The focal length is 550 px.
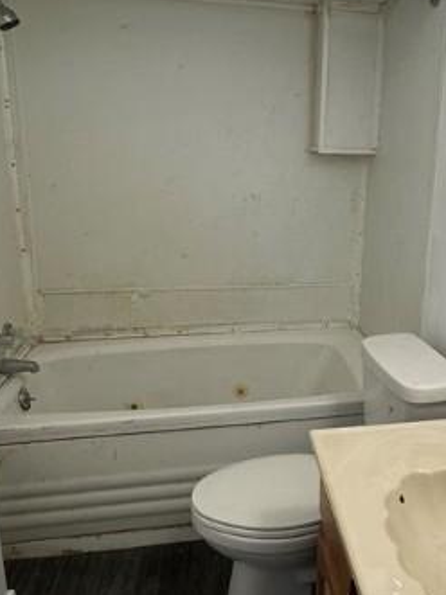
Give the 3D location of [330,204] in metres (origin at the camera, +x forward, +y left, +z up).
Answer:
(2.64, -0.54, 0.46)

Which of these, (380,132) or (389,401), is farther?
(380,132)

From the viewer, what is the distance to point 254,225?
2689 millimetres

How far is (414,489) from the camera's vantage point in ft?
3.59

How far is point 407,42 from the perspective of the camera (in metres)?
1.98

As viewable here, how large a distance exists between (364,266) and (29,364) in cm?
152

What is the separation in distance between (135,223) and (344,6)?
1.33 metres

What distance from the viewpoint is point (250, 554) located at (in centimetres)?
152

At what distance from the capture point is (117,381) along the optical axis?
268 cm

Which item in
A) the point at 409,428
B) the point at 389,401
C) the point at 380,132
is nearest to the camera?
the point at 409,428

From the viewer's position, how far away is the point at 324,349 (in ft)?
8.73

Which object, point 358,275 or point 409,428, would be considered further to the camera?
point 358,275

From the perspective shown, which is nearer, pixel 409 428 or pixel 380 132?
pixel 409 428

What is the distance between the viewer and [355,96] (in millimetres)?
2334

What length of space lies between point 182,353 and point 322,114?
4.19 ft

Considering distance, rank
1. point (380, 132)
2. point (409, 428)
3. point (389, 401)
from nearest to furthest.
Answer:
1. point (409, 428)
2. point (389, 401)
3. point (380, 132)

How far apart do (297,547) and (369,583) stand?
2.28 ft

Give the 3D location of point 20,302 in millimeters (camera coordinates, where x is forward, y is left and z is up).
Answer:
(2681, 851, -20)

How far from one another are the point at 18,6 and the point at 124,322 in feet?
4.59

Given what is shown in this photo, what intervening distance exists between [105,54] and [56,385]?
1.43m

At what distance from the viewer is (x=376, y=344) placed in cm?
170

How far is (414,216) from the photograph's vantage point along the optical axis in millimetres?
1922

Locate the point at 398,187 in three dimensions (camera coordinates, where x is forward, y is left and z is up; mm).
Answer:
(2115, -717, 443)
